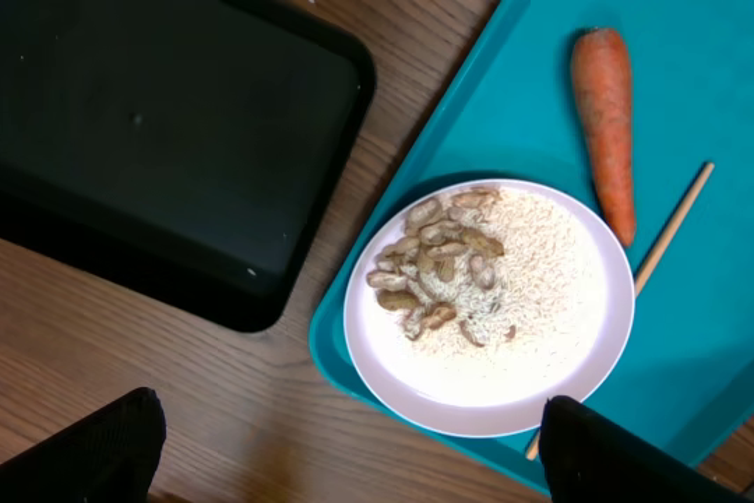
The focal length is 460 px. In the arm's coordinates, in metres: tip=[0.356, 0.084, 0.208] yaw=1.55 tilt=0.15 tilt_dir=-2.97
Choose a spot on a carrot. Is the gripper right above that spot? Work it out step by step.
Carrot: at (598, 64)
Going straight down, the gripper lands at: (362, 206)
Error right in the picture ≈ 0.125 m
Error up in the picture ≈ 0.086 m
Picture right, in the arm's axes = (cos(yaw), sin(yaw)) = (cos(1.55), sin(1.55)) = (0.021, 1.000)
Picture up, in the arm's axes = (-sin(yaw), cos(yaw)) = (-1.000, 0.021)
Move = error right × picture right + error up × picture up = 0.125 × (0.021, 1.000) + 0.086 × (-1.000, 0.021) = (-0.083, 0.127) m
New position = tip + move = (0.356, 0.084) + (-0.083, 0.127) = (0.273, 0.211) m
Length of the move = √((-0.083)² + 0.127²) = 0.152 m
Lined up (within 0.02 m)? 0.152 ≥ 0.02, so no
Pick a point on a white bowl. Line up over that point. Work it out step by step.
White bowl: at (478, 421)
Going straight down, the gripper lands at: (362, 206)
Error right in the picture ≈ 0.086 m
Error up in the picture ≈ -0.153 m
Picture right, in the arm's axes = (cos(yaw), sin(yaw)) = (cos(1.55), sin(1.55)) = (0.021, 1.000)
Picture up, in the arm's axes = (-sin(yaw), cos(yaw)) = (-1.000, 0.021)
Move = error right × picture right + error up × picture up = 0.086 × (0.021, 1.000) + (-0.153) × (-1.000, 0.021) = (0.155, 0.083) m
New position = tip + move = (0.356, 0.084) + (0.155, 0.083) = (0.511, 0.167) m
Length of the move = √(0.155² + 0.083²) = 0.176 m
Lined up to begin with (within 0.02 m)? 0.176 ≥ 0.02, so no
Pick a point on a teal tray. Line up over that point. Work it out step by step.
Teal tray: at (710, 356)
Going straight down, the gripper lands at: (362, 206)
Error right in the picture ≈ 0.248 m
Error up in the picture ≈ -0.103 m
Picture right, in the arm's axes = (cos(yaw), sin(yaw)) = (cos(1.55), sin(1.55)) = (0.021, 1.000)
Picture up, in the arm's axes = (-sin(yaw), cos(yaw)) = (-1.000, 0.021)
Move = error right × picture right + error up × picture up = 0.248 × (0.021, 1.000) + (-0.103) × (-1.000, 0.021) = (0.108, 0.246) m
New position = tip + move = (0.356, 0.084) + (0.108, 0.246) = (0.464, 0.330) m
Length of the move = √(0.108² + 0.246²) = 0.269 m
Lined up to begin with (within 0.02 m)? 0.269 ≥ 0.02, so no
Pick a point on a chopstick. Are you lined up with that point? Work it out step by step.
Chopstick: at (676, 221)
Going straight down, the gripper lands at: (362, 206)
Error right in the picture ≈ 0.200 m
Error up in the picture ≈ -0.004 m
Picture right, in the arm's axes = (cos(yaw), sin(yaw)) = (cos(1.55), sin(1.55)) = (0.021, 1.000)
Picture up, in the arm's axes = (-sin(yaw), cos(yaw)) = (-1.000, 0.021)
Move = error right × picture right + error up × picture up = 0.200 × (0.021, 1.000) + (-0.004) × (-1.000, 0.021) = (0.008, 0.200) m
New position = tip + move = (0.356, 0.084) + (0.008, 0.200) = (0.364, 0.284) m
Length of the move = √(0.008² + 0.200²) = 0.200 m
Lined up (within 0.02 m)? 0.200 ≥ 0.02, so no
